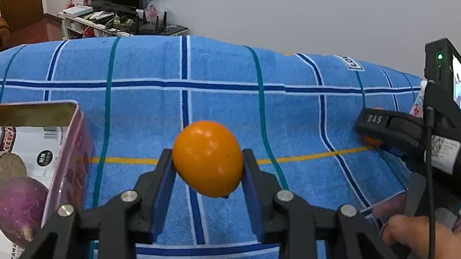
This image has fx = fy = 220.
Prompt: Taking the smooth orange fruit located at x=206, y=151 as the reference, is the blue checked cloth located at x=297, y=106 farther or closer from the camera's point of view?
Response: farther

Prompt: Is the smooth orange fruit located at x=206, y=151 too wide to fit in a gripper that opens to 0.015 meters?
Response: yes

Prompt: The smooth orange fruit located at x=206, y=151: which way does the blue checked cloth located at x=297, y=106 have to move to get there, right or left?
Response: left

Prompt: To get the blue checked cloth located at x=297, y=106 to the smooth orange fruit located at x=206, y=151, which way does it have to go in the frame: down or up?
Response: down

